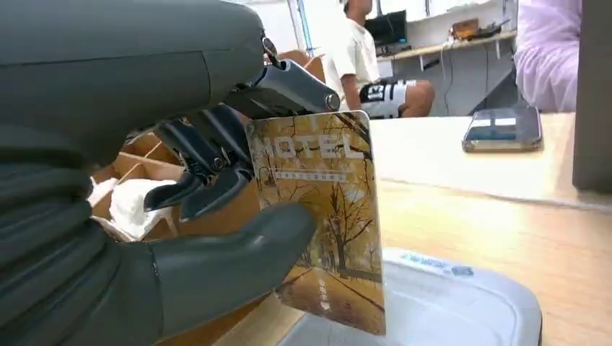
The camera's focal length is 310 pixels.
1. how far away is the point at (286,42) from the camera in this shot
About 53.1 cm
2. How far back from the lens is the point at (564,93)?
About 44.0 cm
3. In terms of distance to the camera, which is greater: the point at (540,16) or the point at (565,120)?
The point at (540,16)
